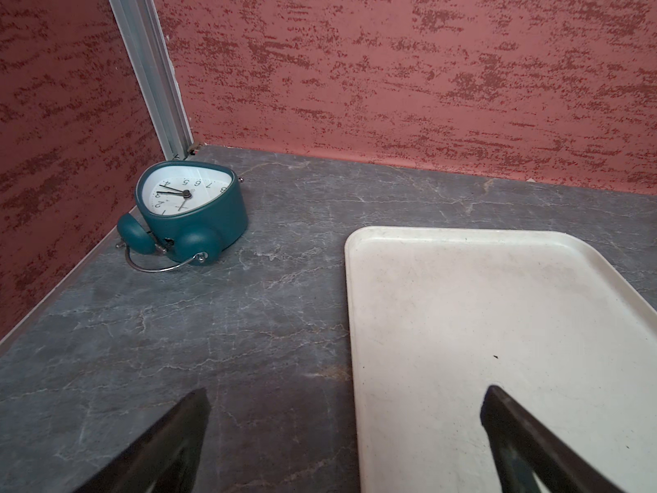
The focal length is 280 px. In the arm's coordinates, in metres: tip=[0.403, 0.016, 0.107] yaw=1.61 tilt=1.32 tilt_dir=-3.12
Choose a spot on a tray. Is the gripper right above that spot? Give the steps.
Tray: at (475, 309)
Going straight down, the gripper lands at: (330, 477)
Gap right in the picture ~ 0.123 m
Gap up in the picture ~ 0.109 m
Picture right, in the arm's axes = (cos(yaw), sin(yaw)) = (cos(1.61), sin(1.61)) = (-0.039, 0.999)
Picture up, in the arm's axes = (-sin(yaw), cos(yaw)) = (-0.999, -0.039)
Move = gap right * picture right + gap up * picture up = 0.123 * (-0.039, 0.999) + 0.109 * (-0.999, -0.039) = (-0.114, 0.119) m
Target = tip + move = (0.403, 0.016) + (-0.114, 0.119) = (0.289, 0.135) m
Distance to move = sqrt((-0.114)**2 + 0.119**2) = 0.165 m
Lined up (within 0.02 m)? 0.165 >= 0.02, so no
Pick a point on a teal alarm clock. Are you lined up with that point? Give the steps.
Teal alarm clock: at (187, 194)
Going straight down, the gripper lands at: (330, 477)
Gap right in the picture ~ -0.135 m
Gap up in the picture ~ 0.178 m
Picture right, in the arm's axes = (cos(yaw), sin(yaw)) = (cos(1.61), sin(1.61)) = (-0.039, 0.999)
Picture up, in the arm's axes = (-sin(yaw), cos(yaw)) = (-0.999, -0.039)
Move = gap right * picture right + gap up * picture up = -0.135 * (-0.039, 0.999) + 0.178 * (-0.999, -0.039) = (-0.173, -0.142) m
Target = tip + move = (0.403, 0.016) + (-0.173, -0.142) = (0.230, -0.126) m
Distance to move = sqrt((-0.173)**2 + (-0.142)**2) = 0.224 m
Lined up (within 0.02 m)? 0.224 >= 0.02, so no
